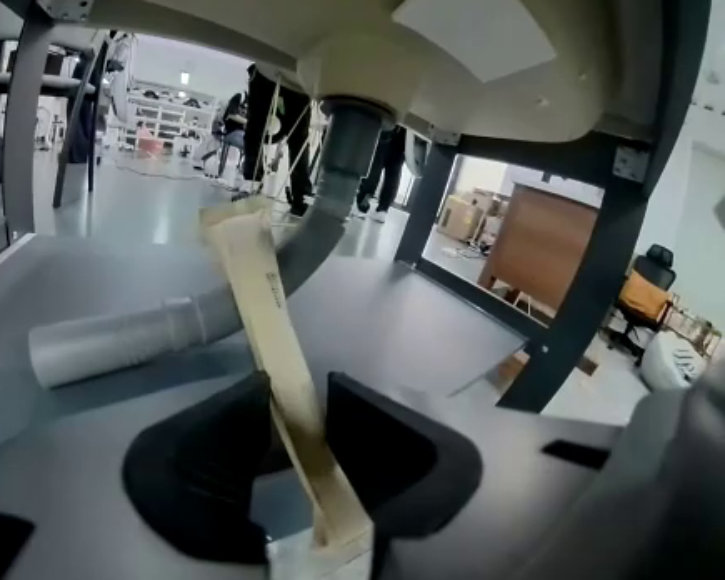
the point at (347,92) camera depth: 131 millimetres.
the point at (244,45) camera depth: 167 millimetres.
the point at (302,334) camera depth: 213 millimetres.
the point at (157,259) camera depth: 218 millimetres.
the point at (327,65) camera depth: 124 millimetres.
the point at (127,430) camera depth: 80 millimetres.
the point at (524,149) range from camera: 345 millimetres.
